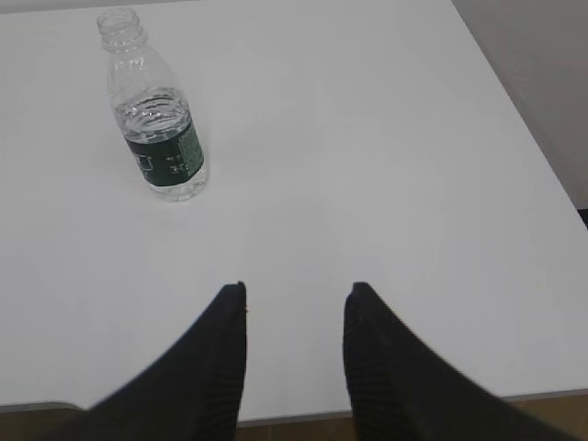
The spot at pixel (458, 46) — depth in inches? Just the number.
23.0
Could you estimate how far the spot at pixel (490, 204) is from the camera in inches? Just the number.
16.7
Depth check: which is nearer the camera, the spot at pixel (494, 238) or the spot at pixel (334, 87)?
spot at pixel (494, 238)
does the spot at pixel (237, 161) exceed 40 inches in distance from the camera
Reply YES or NO.
NO
In this picture, how far from the camera is the spot at pixel (312, 399) in inches? Just the number.
12.5
From this vantage point, how far off is the spot at pixel (506, 367) in inches? Just the number.
13.0
